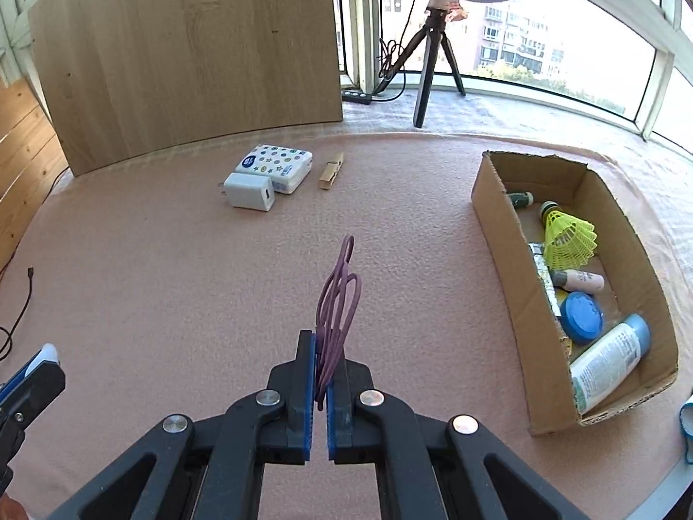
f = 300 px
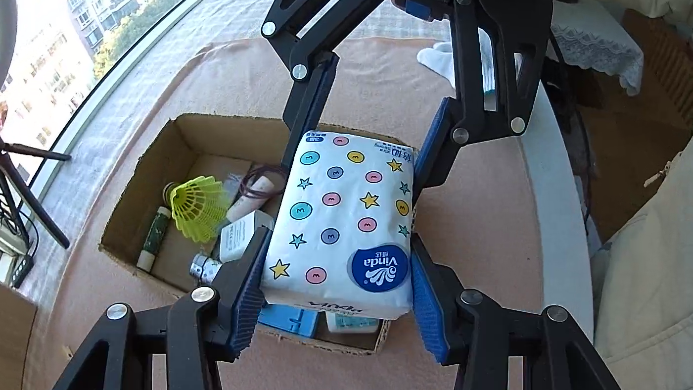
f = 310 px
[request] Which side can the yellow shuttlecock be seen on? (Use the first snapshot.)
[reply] right
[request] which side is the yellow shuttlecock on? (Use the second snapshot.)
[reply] left
